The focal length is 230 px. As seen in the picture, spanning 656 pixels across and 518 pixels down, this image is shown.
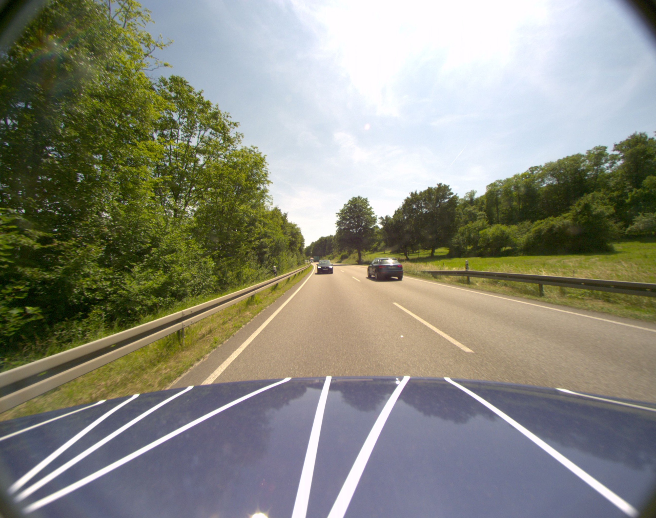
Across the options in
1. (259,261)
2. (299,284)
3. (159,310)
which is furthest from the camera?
(259,261)

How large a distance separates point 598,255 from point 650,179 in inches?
1730

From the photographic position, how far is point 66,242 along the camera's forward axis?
5.02m

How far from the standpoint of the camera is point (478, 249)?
47.4 m

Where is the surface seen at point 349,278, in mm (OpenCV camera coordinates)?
(1655, 1392, 19199)

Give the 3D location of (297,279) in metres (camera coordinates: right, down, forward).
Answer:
(-2.56, 1.47, 18.45)

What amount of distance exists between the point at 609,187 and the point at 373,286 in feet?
300

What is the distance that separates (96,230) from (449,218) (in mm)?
58962

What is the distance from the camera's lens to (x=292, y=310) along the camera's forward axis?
25.4ft

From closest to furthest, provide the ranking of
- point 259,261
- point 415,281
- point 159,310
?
point 159,310 < point 415,281 < point 259,261

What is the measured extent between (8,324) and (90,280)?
7.39 ft

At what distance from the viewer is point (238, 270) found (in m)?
14.5

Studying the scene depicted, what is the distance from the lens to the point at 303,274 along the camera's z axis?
25.8 metres

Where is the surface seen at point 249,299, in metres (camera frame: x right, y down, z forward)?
(-2.52, 1.18, 7.24)

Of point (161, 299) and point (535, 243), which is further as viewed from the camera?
point (535, 243)

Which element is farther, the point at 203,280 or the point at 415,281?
the point at 415,281

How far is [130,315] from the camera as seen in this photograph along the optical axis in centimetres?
650

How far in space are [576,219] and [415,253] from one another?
4483 cm

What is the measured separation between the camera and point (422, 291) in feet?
36.2

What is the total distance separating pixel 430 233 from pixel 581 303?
166ft

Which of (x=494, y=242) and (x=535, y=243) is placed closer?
(x=535, y=243)

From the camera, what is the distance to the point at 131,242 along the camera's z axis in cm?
650

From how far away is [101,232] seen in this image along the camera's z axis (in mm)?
5996
